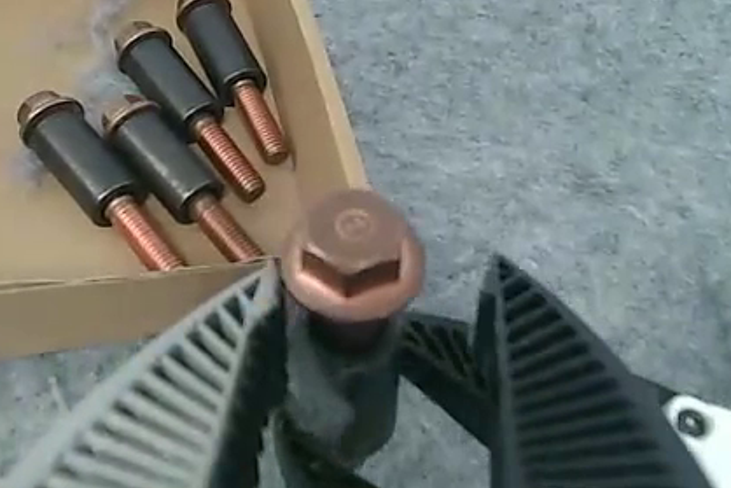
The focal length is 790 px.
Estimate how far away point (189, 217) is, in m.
0.25
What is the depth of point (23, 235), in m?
0.24
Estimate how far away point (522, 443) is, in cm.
9.0
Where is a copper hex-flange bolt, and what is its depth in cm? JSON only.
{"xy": [354, 259], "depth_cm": 10.9}
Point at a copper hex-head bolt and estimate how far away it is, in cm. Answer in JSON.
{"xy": [207, 20], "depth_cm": 28.0}
